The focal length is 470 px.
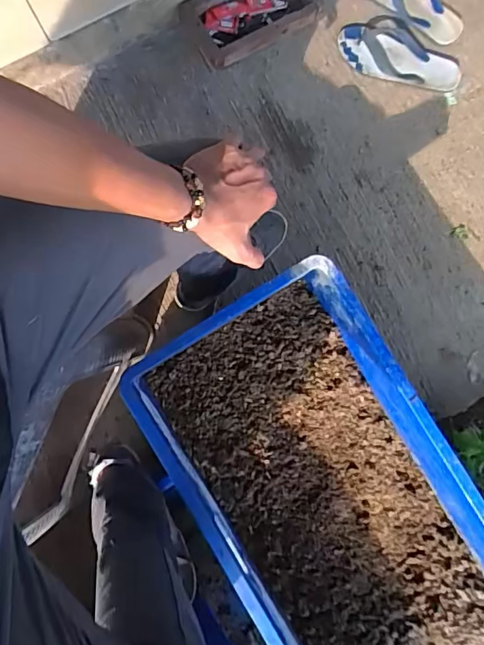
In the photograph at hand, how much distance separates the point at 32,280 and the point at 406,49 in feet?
3.337

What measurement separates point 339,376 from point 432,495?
23.9 centimetres

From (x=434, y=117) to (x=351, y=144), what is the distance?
20.0 centimetres

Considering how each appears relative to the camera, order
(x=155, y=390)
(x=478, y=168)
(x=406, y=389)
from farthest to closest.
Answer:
(x=478, y=168) → (x=155, y=390) → (x=406, y=389)

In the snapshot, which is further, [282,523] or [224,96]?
[224,96]

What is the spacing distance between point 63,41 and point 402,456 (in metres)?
0.993

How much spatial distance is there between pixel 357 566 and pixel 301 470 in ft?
0.563

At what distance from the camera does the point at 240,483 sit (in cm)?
76.8

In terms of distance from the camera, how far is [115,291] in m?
0.446

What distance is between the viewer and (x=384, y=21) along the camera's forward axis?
1.024 meters

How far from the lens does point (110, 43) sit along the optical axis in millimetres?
916

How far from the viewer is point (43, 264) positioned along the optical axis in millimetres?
373

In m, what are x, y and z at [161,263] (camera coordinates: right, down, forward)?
(-0.079, -0.059, 0.454)

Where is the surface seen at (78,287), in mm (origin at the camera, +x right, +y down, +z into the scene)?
(-147, -32, 414)

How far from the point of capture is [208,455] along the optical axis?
0.750 metres

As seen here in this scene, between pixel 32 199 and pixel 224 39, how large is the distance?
0.851 m

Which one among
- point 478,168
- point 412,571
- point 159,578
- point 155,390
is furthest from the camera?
point 478,168

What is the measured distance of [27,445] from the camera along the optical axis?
496mm

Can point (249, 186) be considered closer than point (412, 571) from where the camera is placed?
Yes

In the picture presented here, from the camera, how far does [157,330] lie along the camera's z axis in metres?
0.948

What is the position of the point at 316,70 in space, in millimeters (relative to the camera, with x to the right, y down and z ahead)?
(164, -559, 1001)

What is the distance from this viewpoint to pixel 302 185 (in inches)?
38.93
